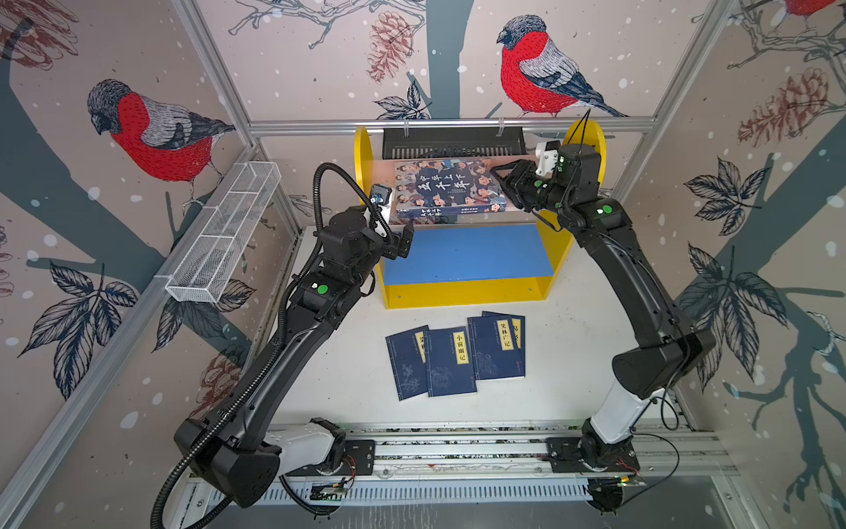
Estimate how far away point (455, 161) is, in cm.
77.1
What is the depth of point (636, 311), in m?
0.478
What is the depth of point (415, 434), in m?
0.800
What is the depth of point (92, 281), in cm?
53.6
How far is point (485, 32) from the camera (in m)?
0.800
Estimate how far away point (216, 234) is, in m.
0.779
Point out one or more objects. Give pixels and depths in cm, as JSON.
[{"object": "black slotted vent panel", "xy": [399, 143], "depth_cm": 94.9}, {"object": "small green circuit board", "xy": [340, 492], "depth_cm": 70.8}, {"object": "white wire mesh basket", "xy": [211, 260], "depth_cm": 73.4}, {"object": "black round connector underneath", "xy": [611, 496], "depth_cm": 71.4}]
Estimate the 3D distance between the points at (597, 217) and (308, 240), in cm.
102.2
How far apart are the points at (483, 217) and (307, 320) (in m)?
0.910
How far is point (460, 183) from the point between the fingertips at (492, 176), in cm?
7.4
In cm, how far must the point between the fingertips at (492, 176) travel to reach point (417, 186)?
17.0
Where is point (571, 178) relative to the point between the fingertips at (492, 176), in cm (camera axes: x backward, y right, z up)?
17.7, 10.1, -4.7
